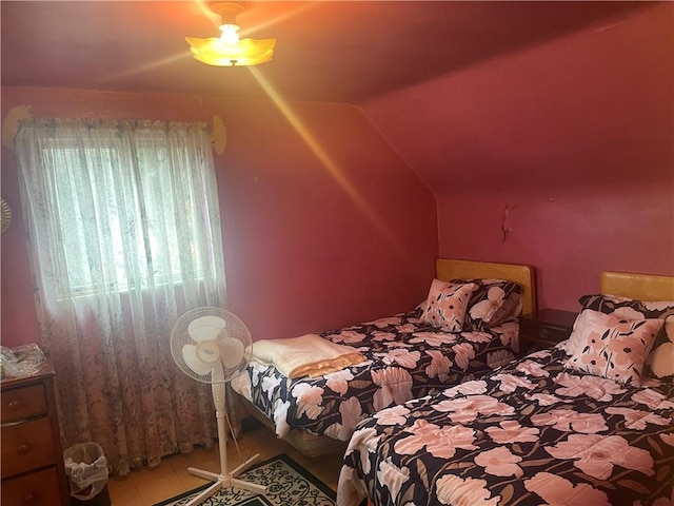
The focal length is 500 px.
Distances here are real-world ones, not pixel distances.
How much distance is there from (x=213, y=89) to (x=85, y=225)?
43.9 inches

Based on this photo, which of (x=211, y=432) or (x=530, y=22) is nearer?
(x=530, y=22)

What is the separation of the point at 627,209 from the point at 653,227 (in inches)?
7.5

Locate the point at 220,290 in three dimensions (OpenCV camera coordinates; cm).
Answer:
(-77, 25, 330)

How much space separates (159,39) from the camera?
2105 mm

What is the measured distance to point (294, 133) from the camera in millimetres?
3645

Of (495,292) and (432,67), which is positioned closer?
(432,67)

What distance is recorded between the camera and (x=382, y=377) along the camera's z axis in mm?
2850

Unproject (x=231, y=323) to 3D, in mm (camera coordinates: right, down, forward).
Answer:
(-582, 385, 2742)

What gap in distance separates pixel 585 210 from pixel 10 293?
11.7 ft

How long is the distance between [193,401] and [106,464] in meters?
0.61

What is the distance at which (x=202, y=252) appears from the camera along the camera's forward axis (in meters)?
3.21

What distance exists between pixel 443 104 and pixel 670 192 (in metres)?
1.45

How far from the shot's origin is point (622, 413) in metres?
2.21

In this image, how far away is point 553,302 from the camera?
364 cm

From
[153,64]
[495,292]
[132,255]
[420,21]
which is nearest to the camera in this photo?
[420,21]

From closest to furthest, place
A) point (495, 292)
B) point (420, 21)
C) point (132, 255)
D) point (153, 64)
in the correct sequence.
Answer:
point (420, 21) < point (153, 64) < point (132, 255) < point (495, 292)

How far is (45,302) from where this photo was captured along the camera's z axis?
278cm

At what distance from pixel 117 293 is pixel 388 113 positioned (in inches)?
89.1

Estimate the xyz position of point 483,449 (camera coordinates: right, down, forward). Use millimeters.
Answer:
(583, 779, 1980)

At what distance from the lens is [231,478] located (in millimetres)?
2828

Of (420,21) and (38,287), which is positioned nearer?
(420,21)

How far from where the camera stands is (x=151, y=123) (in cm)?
302
